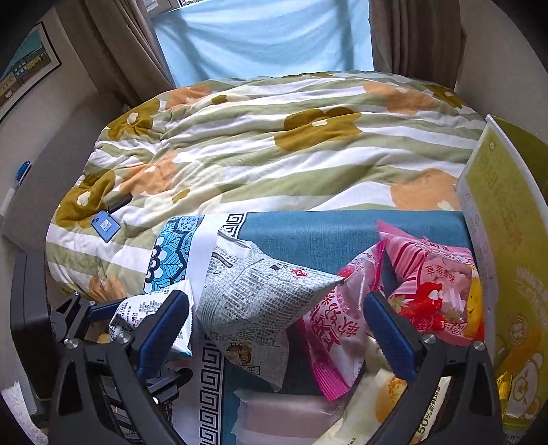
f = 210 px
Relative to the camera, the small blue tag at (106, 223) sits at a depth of 55.2 cm.
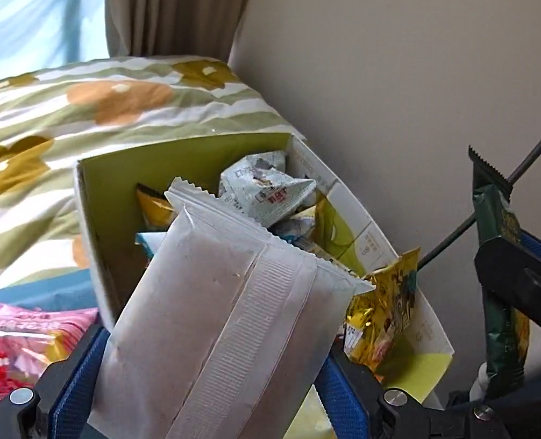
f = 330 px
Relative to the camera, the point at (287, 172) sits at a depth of 39.0 cm.
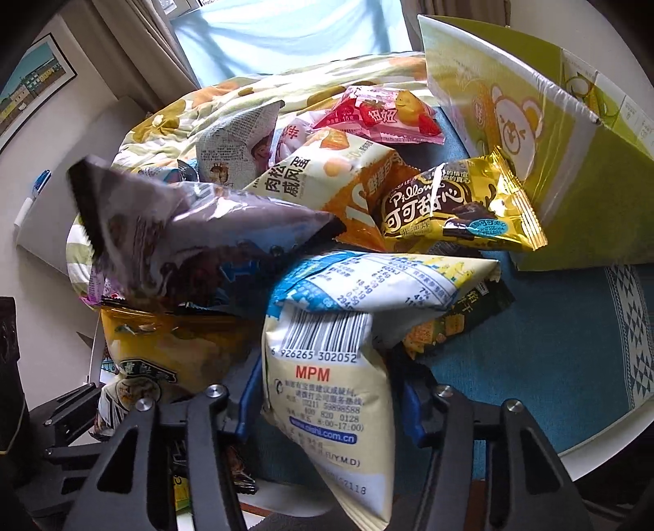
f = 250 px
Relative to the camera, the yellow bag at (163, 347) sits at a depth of 12.0 cm.
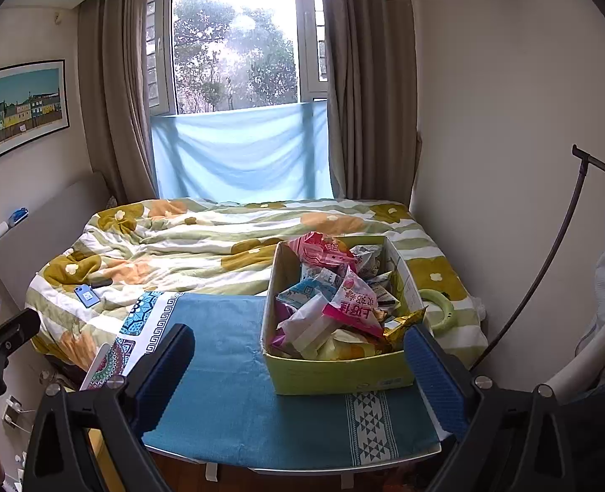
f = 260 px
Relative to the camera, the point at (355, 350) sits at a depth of 32.2 cm.
